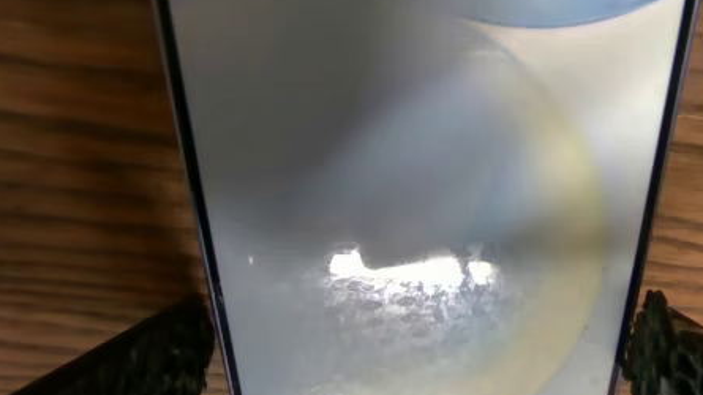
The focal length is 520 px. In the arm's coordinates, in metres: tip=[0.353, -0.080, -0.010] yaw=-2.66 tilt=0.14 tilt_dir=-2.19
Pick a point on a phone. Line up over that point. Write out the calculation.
Phone: pixel (427, 13)
Going straight down, the gripper lands at: (420, 324)
Offset right in the image ≈ 0.001 m
Offset up in the image ≈ 0.057 m
Image right, in the arm's axes = (cos(yaw), sin(yaw)) = (cos(-2.66), sin(-2.66)) = (-0.886, -0.463)
Image up, in the arm's axes = (-sin(yaw), cos(yaw)) = (0.463, -0.886)
Move = offset right × image right + offset up × image up = 0.001 × (-0.886, -0.463) + 0.057 × (0.463, -0.886) = (0.026, -0.051) m
Goal = tip + move = (0.353, -0.080) + (0.026, -0.051) = (0.379, -0.131) m
Length of the move = √(0.026² + (-0.051)²) = 0.057 m
Lined up before the move (within 0.02 m)? 0.057 ≥ 0.02, so no
